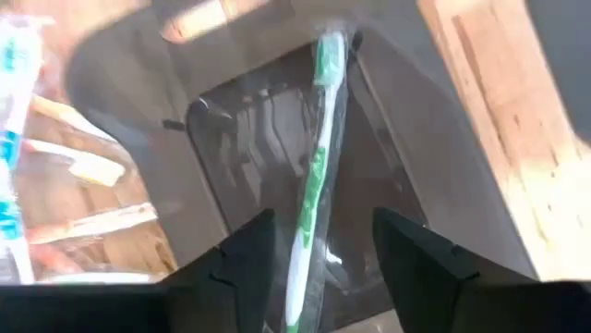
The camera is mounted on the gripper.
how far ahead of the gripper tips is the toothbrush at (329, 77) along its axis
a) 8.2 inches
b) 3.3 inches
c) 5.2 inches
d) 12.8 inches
b
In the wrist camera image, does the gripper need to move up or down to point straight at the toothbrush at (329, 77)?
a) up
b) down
a
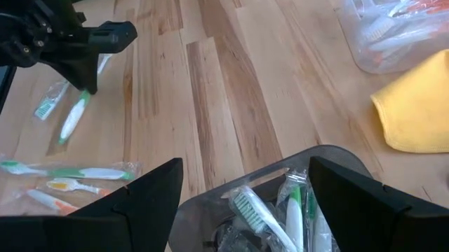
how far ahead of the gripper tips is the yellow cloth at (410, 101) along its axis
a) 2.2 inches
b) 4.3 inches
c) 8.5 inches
b
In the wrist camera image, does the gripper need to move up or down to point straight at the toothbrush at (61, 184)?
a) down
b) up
a
